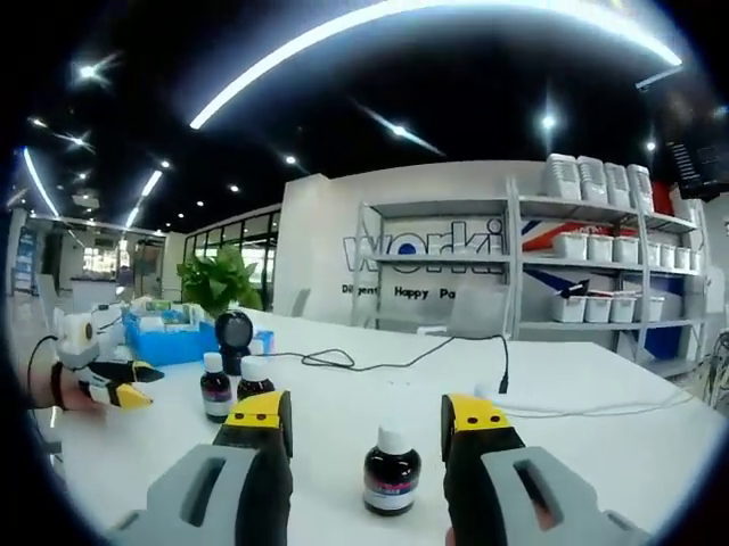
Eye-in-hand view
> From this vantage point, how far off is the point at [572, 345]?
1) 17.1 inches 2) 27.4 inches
2
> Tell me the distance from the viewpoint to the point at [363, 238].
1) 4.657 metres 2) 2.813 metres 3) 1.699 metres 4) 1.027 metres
2
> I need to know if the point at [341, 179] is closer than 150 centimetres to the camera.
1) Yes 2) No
2
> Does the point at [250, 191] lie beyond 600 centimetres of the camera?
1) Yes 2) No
2
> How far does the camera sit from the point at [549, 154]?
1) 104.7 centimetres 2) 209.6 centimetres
2
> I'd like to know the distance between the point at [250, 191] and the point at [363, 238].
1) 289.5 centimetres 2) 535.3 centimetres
1
